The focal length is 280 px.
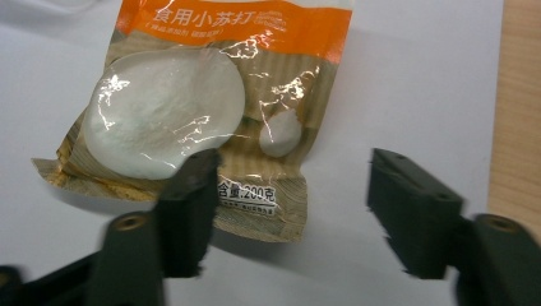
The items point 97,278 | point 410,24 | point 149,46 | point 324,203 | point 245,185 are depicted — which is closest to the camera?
point 97,278

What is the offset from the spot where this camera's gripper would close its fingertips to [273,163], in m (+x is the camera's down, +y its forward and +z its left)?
(-0.001, 0.032, 0.007)

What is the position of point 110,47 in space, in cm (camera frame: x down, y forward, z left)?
(-6.6, 17.4, 10.1)

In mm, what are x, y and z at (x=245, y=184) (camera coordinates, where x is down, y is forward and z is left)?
(15, 131, 12)

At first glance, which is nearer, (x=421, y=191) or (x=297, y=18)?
(x=421, y=191)

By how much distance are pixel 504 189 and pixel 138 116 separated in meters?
0.206

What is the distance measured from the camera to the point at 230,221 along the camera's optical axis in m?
0.125

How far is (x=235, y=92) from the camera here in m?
0.151

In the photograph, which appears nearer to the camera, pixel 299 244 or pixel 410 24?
pixel 299 244

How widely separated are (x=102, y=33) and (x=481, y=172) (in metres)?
0.299

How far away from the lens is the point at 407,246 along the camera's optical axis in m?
0.073

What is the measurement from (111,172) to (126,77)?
0.185 ft

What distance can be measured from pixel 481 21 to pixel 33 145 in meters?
0.333

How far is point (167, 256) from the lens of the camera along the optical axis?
7.0cm

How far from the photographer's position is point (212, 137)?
0.139 m

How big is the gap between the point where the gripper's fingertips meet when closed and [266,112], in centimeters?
4.7

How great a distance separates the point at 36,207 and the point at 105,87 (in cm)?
8.3

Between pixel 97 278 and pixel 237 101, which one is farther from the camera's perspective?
pixel 237 101

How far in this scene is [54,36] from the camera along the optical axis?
0.786ft

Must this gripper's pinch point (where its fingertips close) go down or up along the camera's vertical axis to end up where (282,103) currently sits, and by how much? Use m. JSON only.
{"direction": "up", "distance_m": 0.033}

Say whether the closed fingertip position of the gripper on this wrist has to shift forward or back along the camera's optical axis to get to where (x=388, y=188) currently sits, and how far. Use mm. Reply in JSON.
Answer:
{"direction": "back", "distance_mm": 33}

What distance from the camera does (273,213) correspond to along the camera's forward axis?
0.126m

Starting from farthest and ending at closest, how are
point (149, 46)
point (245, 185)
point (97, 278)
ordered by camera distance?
point (149, 46) > point (245, 185) > point (97, 278)

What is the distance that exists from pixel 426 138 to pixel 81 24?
0.294 m

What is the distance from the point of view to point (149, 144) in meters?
0.139

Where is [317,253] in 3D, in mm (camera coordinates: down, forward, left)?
(51, 141, -24)

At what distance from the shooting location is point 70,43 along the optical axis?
0.234 meters
